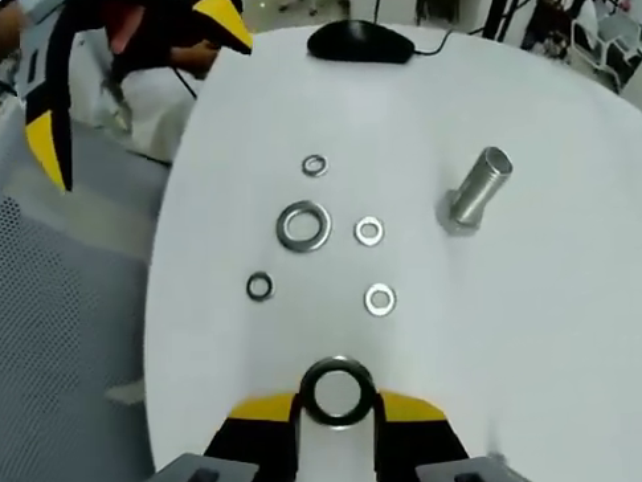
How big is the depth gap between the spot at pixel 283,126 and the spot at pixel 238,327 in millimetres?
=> 55
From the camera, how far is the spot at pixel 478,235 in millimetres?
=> 174
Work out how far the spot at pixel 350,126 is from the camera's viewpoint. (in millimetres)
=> 216
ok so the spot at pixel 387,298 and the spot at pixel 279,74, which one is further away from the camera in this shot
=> spot at pixel 279,74
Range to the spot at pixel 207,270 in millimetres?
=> 184
